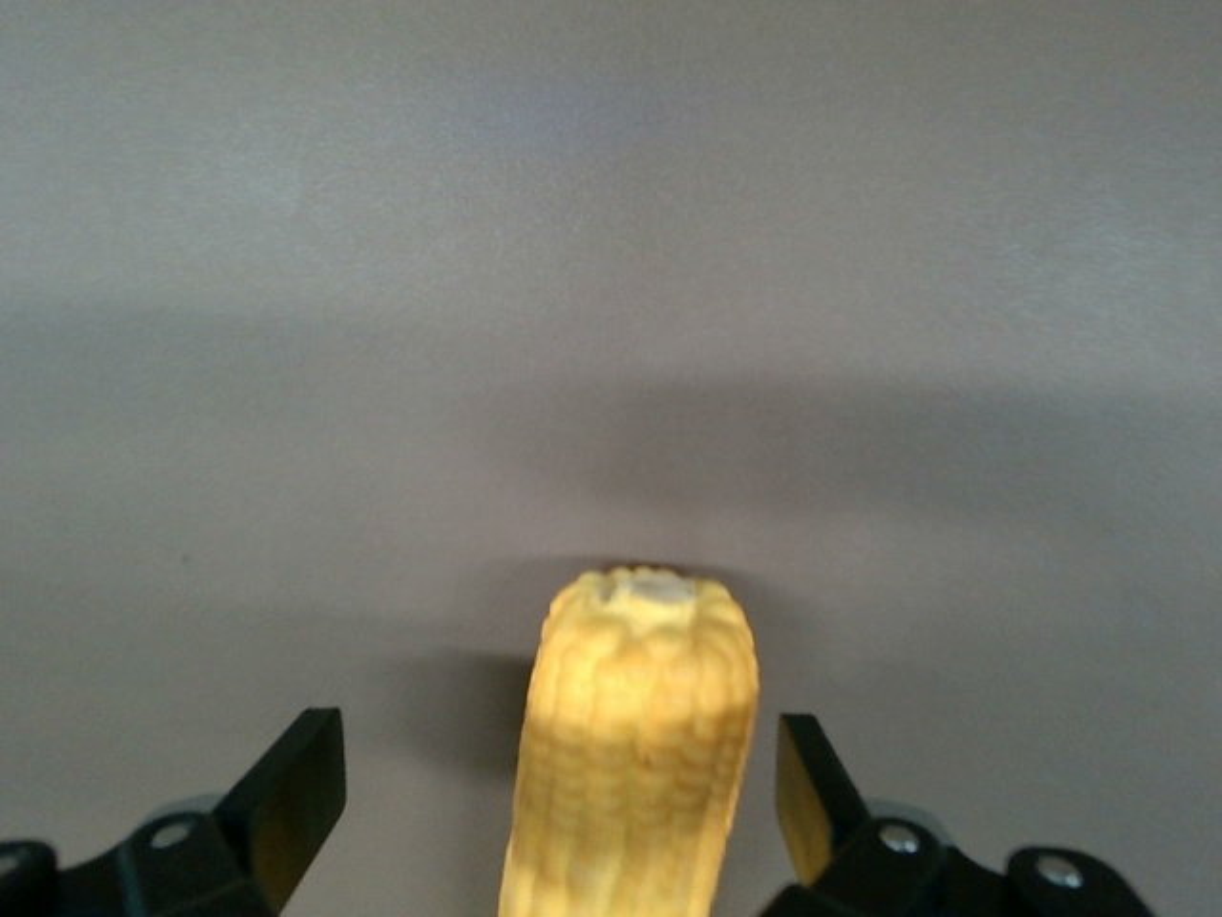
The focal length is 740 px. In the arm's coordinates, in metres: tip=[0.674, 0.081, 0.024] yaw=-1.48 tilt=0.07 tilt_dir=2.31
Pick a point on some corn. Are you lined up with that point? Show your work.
Corn: at (631, 755)
Where the gripper would land: (567, 730)
Error right in the picture ≈ 0.015 m
Error up in the picture ≈ 0.006 m, after correcting for the viewing angle (in raw pixels, the point is below the landing spot)
Picture right, in the arm's axes = (cos(yaw), sin(yaw)) = (cos(-1.48), sin(-1.48)) = (0.091, -0.996)
Picture up, in the arm's axes = (-sin(yaw), cos(yaw)) = (0.996, 0.091)
Move = error right * picture right + error up * picture up = 0.015 * (0.091, -0.996) + 0.006 * (0.996, 0.091) = (0.007, -0.014) m
Goal = tip + move = (0.674, 0.081) + (0.007, -0.014) = (0.681, 0.067) m
Length of the move = sqrt(0.007^2 + (-0.014)^2) = 0.016 m
Lined up (within 0.02 m)? 0.016 < 0.02, so yes
